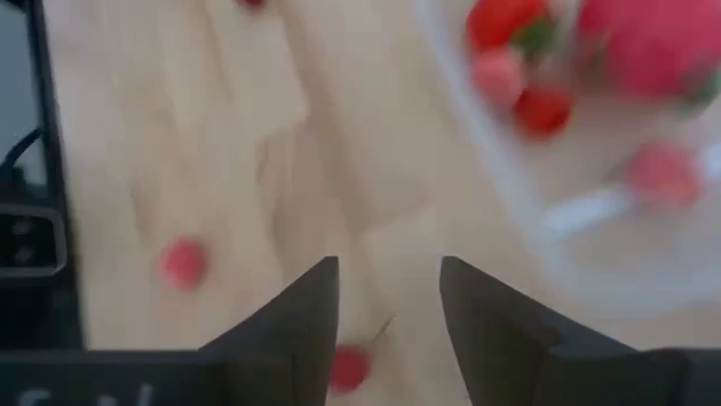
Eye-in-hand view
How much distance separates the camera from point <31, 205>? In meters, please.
0.245 meters.
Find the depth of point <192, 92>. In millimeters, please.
255 millimeters.
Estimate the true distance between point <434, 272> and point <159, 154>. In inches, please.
7.9 inches.
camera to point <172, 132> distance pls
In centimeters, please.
25.4 centimeters.
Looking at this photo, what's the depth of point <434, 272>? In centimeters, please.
18.8 centimeters.
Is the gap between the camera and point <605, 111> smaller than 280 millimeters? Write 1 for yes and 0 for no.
1
